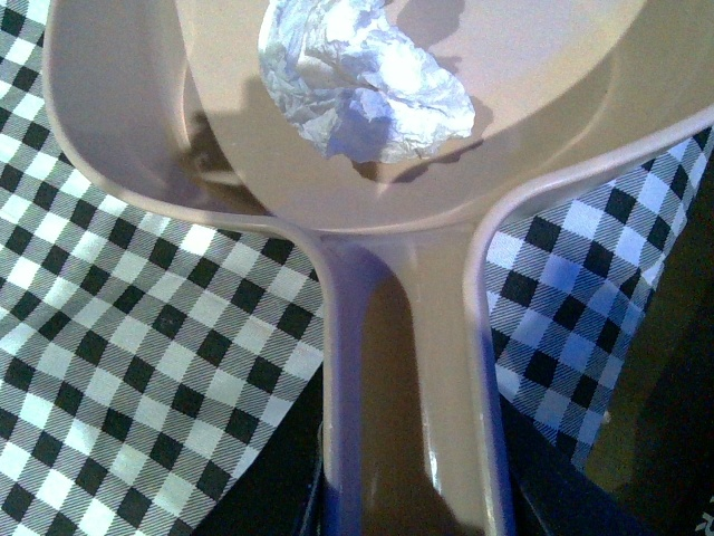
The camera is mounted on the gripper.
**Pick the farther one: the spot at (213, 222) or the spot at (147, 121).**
the spot at (147, 121)

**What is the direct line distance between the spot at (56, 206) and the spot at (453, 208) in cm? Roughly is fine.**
~16 cm

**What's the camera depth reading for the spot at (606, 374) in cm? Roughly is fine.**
~16 cm

